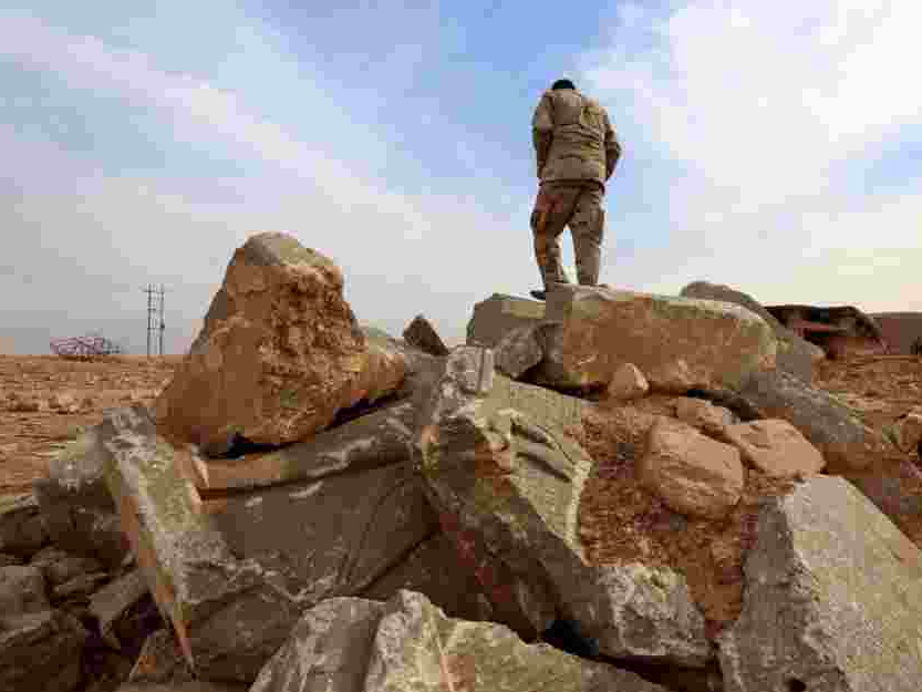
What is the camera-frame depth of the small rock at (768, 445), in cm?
231.1
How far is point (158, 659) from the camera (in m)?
2.094
